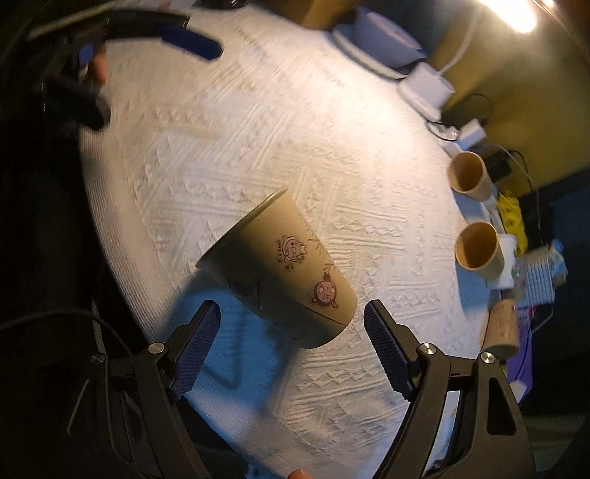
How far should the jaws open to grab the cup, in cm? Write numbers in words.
five centimetres
